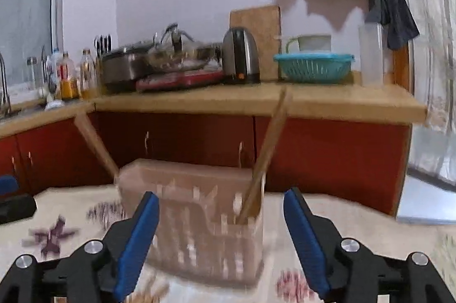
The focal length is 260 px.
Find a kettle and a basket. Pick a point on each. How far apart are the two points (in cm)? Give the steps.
Kettle: pixel (239, 57), depth ≈ 89.8 cm
Basket: pixel (297, 67), depth ≈ 81.9 cm
Offset in the image plane ≈ 19.7 cm
Depth offset = 89.8 − 81.9 = 7.9 cm
Total distance = √(offset in the image plane² + depth offset²) = √(19.7² + 7.9²) = 21.2 cm
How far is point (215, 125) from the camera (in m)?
0.69
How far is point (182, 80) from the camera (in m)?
0.89
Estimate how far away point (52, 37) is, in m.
1.34
